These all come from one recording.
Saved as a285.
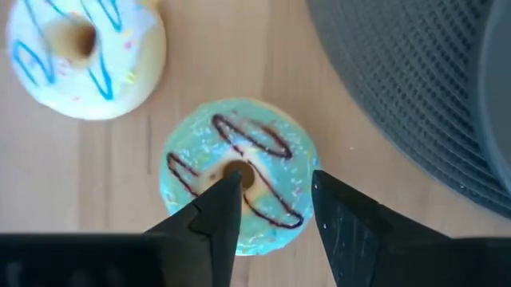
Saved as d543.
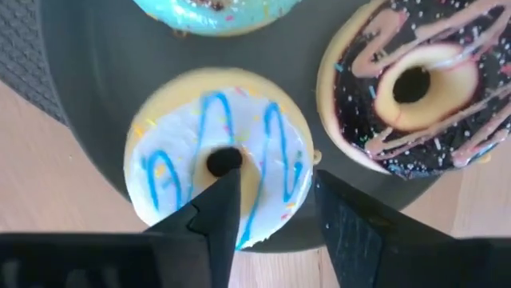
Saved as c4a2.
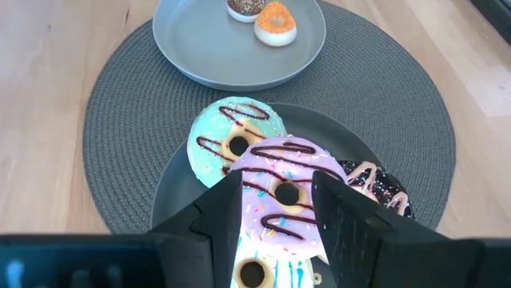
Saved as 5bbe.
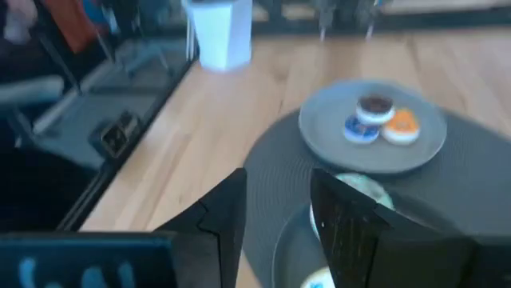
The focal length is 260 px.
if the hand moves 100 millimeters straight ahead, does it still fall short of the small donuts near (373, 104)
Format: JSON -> {"value": true}
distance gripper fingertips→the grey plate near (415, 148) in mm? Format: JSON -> {"value_mm": 308}
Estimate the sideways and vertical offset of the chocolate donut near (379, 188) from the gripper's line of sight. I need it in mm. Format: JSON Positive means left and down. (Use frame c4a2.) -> {"left_mm": -80, "down_mm": 41}
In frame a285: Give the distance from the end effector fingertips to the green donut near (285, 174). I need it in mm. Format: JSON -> {"value_mm": 7}
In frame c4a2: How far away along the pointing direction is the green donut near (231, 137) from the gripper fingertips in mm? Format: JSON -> {"value_mm": 98}
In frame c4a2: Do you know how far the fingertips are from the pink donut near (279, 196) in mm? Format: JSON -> {"value_mm": 56}
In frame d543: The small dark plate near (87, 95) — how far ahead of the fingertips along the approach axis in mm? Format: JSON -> {"value_mm": 18}
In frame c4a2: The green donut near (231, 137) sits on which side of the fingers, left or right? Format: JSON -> {"value": "left"}
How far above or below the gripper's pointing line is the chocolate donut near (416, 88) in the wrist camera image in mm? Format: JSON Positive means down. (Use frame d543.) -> {"down_mm": -40}
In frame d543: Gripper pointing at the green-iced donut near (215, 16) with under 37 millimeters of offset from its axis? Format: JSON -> {"value": false}
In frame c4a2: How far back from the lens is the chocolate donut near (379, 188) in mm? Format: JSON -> {"value_mm": 189}
